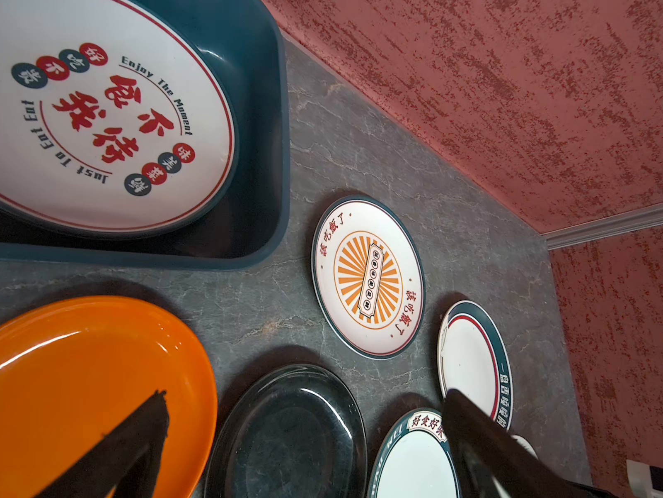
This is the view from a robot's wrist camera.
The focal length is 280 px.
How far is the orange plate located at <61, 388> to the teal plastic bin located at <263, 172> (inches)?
approximately 7.8 in
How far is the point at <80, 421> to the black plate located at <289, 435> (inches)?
approximately 6.0 in
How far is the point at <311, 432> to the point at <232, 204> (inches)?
approximately 8.2 in
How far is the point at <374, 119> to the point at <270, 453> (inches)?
approximately 16.8 in
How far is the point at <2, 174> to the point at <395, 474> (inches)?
approximately 15.7 in
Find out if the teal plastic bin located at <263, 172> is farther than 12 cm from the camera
yes
